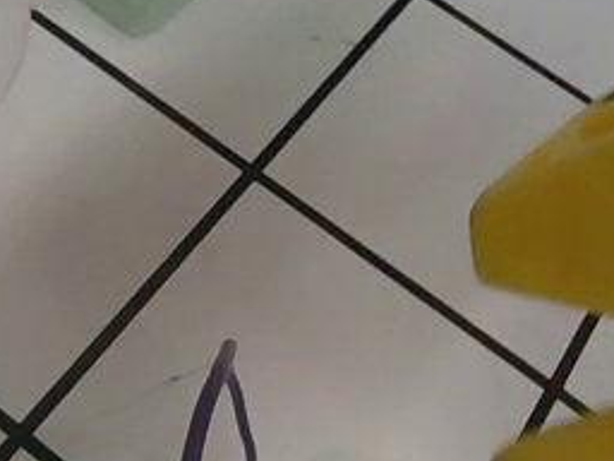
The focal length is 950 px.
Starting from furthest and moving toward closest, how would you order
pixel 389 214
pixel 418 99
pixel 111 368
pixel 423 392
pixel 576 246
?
1. pixel 418 99
2. pixel 389 214
3. pixel 423 392
4. pixel 111 368
5. pixel 576 246

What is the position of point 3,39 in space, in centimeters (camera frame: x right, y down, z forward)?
(-4.7, -3.0, 14.3)

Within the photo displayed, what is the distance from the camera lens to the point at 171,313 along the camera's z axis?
0.795ft

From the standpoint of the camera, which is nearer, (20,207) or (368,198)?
(20,207)

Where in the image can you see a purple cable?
(197, 445)

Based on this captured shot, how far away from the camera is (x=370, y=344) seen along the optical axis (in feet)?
0.84

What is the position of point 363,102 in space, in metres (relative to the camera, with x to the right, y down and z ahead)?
(0.016, -0.039, 0.296)

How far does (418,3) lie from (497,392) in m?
0.13

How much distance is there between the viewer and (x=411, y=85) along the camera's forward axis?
0.30m

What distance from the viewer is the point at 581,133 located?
0.17 metres

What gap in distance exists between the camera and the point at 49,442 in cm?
21.6

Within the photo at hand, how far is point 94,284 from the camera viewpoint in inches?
9.43

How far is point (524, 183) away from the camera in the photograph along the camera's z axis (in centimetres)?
16.1

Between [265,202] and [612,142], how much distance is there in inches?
4.94

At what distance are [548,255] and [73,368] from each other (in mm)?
119

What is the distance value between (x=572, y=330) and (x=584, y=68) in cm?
9.9

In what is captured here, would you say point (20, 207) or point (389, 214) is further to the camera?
point (389, 214)

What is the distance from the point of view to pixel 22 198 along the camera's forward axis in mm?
245
